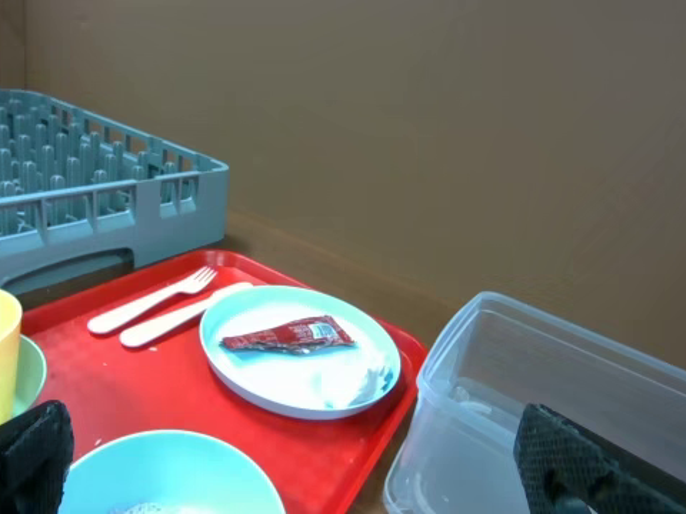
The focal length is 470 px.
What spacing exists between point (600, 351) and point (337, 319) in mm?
229

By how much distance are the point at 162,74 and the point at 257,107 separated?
0.647 ft

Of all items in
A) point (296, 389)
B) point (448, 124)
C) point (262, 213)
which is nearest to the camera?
point (296, 389)

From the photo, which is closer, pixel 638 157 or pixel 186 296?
pixel 186 296

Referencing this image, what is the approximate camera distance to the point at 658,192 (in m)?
0.51

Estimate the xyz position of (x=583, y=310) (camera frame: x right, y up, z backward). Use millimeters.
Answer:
(277, -62, -568)

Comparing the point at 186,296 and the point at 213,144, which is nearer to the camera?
the point at 186,296

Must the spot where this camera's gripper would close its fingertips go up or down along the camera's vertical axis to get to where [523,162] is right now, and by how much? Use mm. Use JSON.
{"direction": "up", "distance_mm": 143}

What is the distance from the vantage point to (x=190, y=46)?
27.26 inches

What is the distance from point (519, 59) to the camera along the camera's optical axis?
525 mm

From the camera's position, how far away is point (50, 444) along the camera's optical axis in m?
0.08

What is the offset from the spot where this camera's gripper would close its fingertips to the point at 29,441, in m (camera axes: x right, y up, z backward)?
(-0.044, 0.003, 0.020)

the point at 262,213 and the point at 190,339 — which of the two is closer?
the point at 190,339

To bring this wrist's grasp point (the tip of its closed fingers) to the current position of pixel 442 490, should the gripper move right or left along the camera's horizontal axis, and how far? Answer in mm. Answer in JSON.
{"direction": "right", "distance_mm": 70}

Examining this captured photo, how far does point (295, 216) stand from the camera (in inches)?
27.35

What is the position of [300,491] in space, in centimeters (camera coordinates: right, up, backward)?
(-2.8, -15.2, -29.7)

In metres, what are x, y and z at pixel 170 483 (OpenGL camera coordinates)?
(-0.099, -0.130, -0.257)

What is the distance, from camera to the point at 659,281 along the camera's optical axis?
53.0 centimetres

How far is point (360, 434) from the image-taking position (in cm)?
35.7

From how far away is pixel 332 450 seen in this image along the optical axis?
336 millimetres

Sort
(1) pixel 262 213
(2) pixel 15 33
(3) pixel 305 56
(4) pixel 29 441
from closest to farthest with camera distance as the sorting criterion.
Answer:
1. (4) pixel 29 441
2. (3) pixel 305 56
3. (1) pixel 262 213
4. (2) pixel 15 33

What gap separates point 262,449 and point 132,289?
8.88 inches

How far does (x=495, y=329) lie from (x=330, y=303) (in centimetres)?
16.6

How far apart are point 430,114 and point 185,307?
1.212 ft

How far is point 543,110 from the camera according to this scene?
52.9 cm

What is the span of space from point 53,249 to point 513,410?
1.440ft

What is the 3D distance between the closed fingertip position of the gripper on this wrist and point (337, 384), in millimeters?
312
